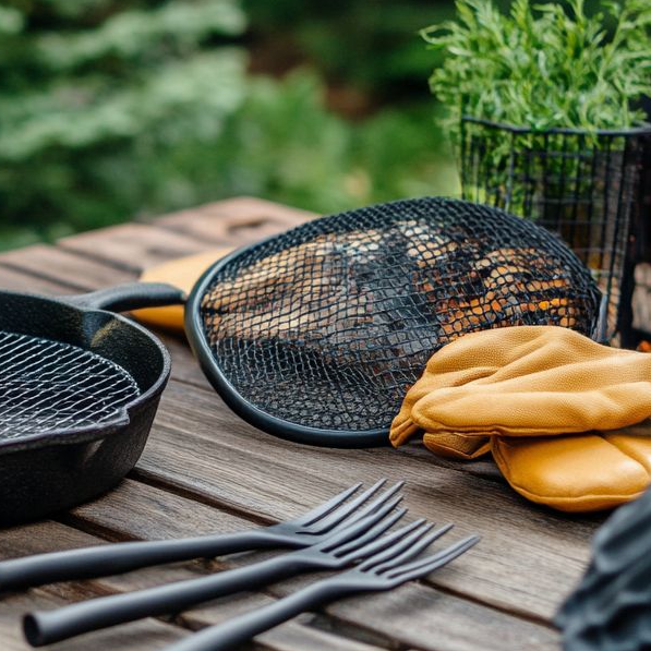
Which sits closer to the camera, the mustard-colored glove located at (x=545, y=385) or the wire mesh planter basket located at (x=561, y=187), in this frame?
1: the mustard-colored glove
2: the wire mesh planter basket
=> 1
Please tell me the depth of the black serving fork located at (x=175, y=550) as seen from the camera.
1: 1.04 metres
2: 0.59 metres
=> 1
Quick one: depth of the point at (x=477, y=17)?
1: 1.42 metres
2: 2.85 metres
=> 1
